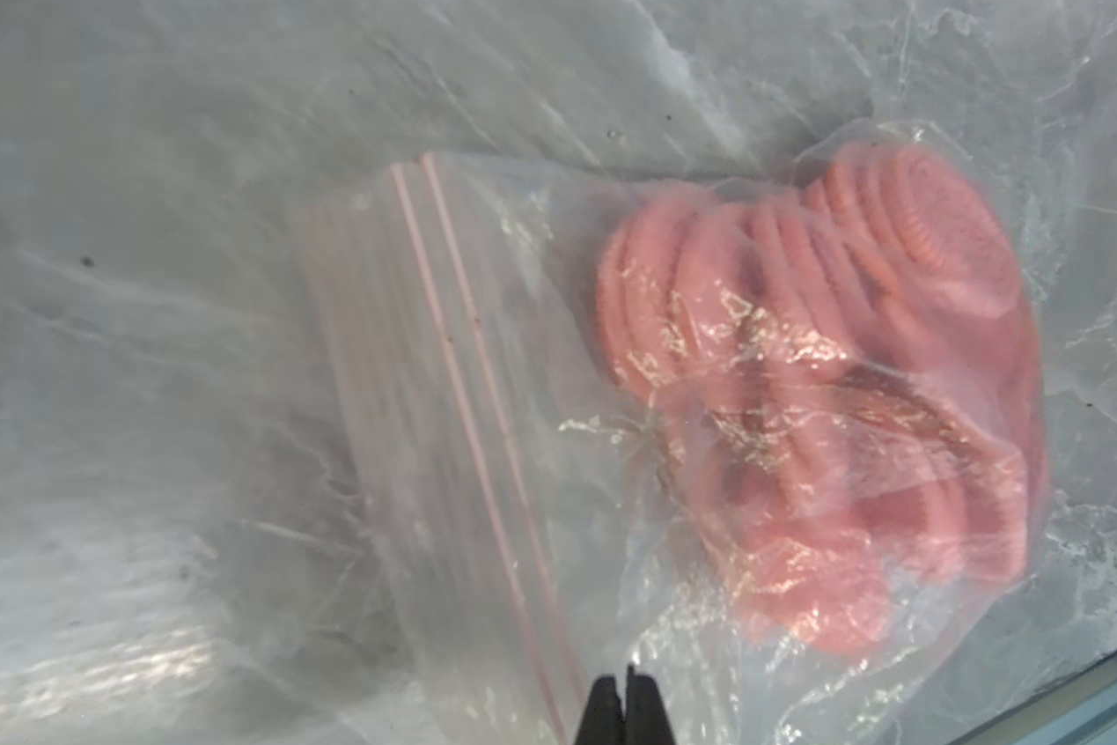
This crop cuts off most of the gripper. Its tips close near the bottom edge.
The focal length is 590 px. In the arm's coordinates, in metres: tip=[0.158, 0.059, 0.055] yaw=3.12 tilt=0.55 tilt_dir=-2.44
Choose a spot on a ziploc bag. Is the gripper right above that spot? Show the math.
Ziploc bag: at (693, 400)
Going straight down, the gripper lands at: (542, 581)
Error right in the picture ≈ 0.022 m
Error up in the picture ≈ 0.042 m
Picture right, in the arm's axes = (cos(yaw), sin(yaw)) = (cos(3.12), sin(3.12)) = (-1.000, 0.022)
Picture up, in the arm's axes = (-sin(yaw), cos(yaw)) = (-0.022, -1.000)
Move = error right * picture right + error up * picture up = 0.022 * (-1.000, 0.022) + 0.042 * (-0.022, -1.000) = (-0.023, -0.042) m
New position = tip + move = (0.158, 0.059) + (-0.023, -0.042) = (0.135, 0.017) m
Length of the move = sqrt((-0.023)^2 + (-0.042)^2) = 0.048 m
Lined up (within 0.02 m)? 0.048 >= 0.02, so no
